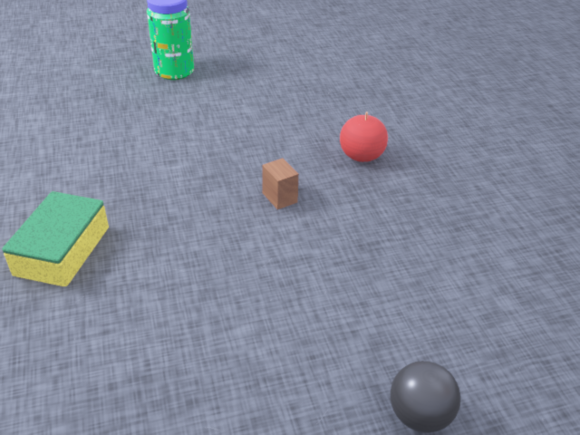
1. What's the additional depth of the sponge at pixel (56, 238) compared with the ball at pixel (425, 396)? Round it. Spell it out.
Six inches.
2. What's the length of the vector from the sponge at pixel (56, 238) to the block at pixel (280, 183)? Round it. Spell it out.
Ten inches.
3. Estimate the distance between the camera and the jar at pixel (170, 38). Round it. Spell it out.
Thirty-six inches.
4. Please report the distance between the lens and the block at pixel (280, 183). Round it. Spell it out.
Twenty-eight inches.
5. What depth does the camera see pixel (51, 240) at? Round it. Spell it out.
Twenty-five inches.
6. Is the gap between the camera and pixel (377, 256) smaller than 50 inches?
Yes.
